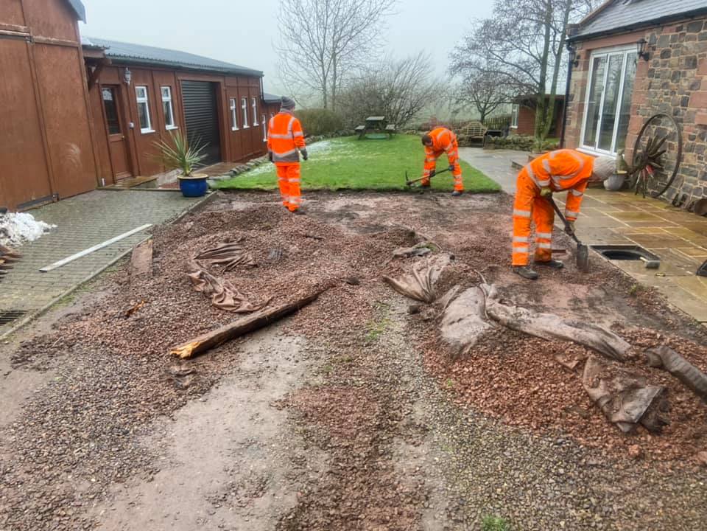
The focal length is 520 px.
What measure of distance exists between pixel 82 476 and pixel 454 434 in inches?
88.4

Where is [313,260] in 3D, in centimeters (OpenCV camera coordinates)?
(-49, -6, 633)

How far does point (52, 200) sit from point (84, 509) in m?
9.03

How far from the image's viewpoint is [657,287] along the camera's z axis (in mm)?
5559

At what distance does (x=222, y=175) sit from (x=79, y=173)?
3.37 metres

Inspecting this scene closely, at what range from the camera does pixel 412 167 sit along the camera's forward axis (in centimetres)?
1395

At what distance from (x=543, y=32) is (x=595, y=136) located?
9994 millimetres

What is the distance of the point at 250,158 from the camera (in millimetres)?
21891

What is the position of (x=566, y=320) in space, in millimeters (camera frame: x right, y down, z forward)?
(1853, 477, 4504)

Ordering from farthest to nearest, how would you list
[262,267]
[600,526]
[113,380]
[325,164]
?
[325,164]
[262,267]
[113,380]
[600,526]

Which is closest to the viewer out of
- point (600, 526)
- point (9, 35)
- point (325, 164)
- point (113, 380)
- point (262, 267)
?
point (600, 526)

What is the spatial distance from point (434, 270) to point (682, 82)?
6550mm

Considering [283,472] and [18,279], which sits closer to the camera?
[283,472]

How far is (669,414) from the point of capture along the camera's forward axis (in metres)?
3.30

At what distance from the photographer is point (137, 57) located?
12.8 meters

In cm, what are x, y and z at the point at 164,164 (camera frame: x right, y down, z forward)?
(-513, -275, 1408)

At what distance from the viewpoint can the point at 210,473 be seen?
302 cm

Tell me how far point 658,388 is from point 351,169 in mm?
11060

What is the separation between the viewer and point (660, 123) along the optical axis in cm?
953

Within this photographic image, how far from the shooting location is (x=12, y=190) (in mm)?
9148

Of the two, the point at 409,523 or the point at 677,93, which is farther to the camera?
the point at 677,93

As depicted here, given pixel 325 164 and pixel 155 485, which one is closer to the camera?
pixel 155 485

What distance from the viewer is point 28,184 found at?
9.55m
